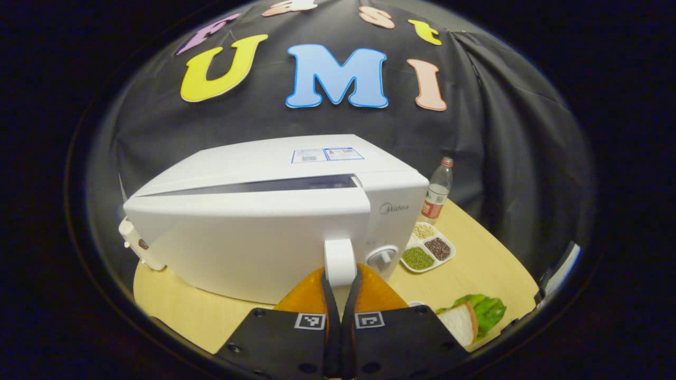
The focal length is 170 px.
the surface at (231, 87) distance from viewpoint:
13.9 in.
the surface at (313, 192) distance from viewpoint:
5.1 in.
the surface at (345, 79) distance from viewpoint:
17.6 in.
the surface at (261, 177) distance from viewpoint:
6.0 in.
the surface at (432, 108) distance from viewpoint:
20.9 in.
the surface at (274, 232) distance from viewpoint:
4.8 in.
